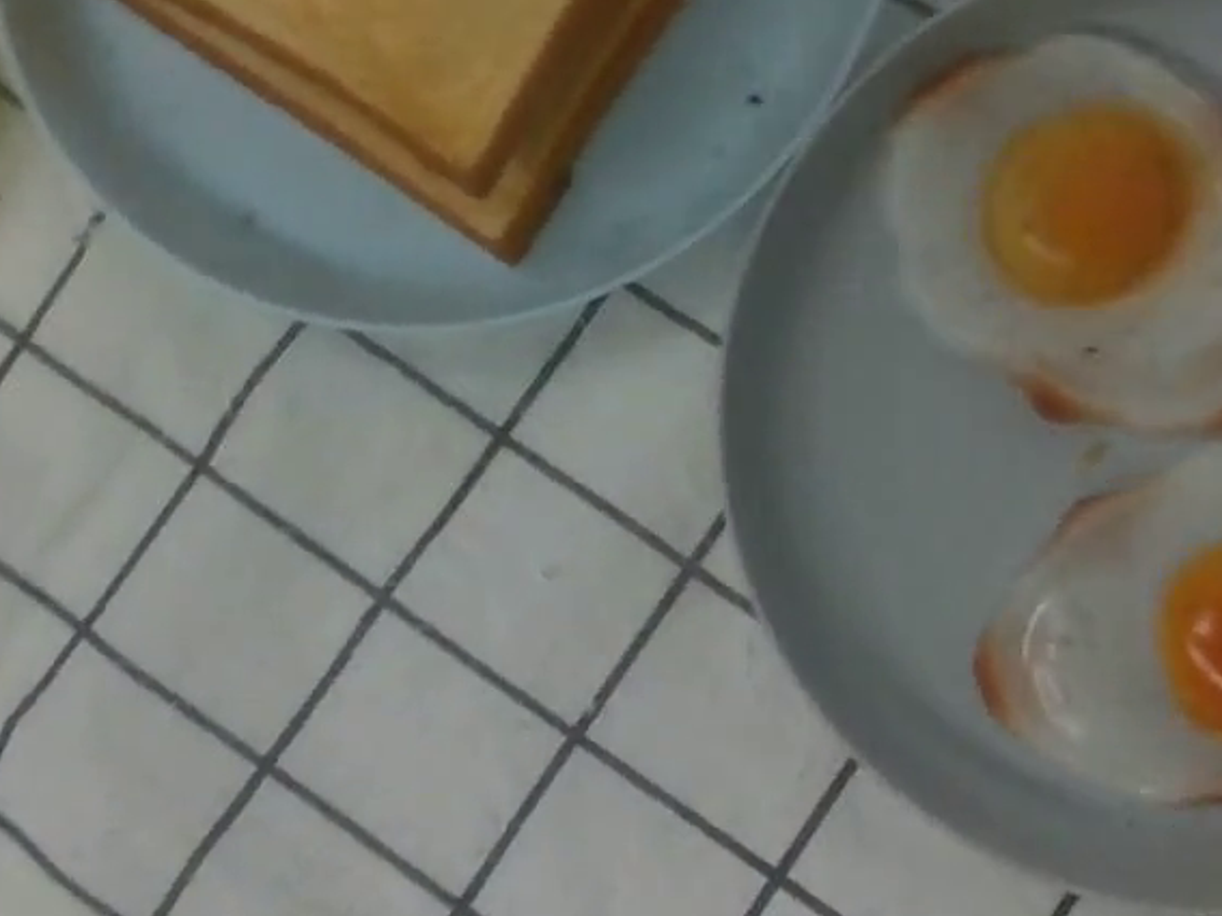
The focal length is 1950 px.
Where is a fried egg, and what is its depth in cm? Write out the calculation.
Pixel: (1067, 182)
Edge pixels: (1045, 42), (1125, 426)
Span in the image = √((1125 − 1045)² + (426 − 42)²) = 392 px
Physical span ≈ 7.8 cm
Depth = focal length × physical span / span in the image = 1950 × 7.8 / 392 = 38.8 cm
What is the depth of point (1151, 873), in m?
0.36
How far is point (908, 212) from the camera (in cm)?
38.5
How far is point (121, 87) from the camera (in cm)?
41.1
